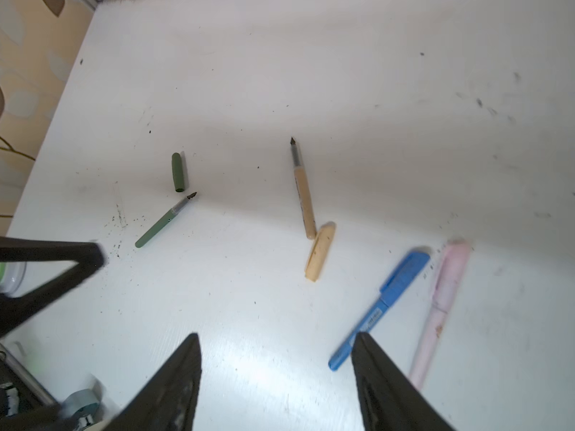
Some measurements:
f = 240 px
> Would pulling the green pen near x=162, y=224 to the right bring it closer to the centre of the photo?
yes
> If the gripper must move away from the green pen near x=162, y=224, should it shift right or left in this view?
right
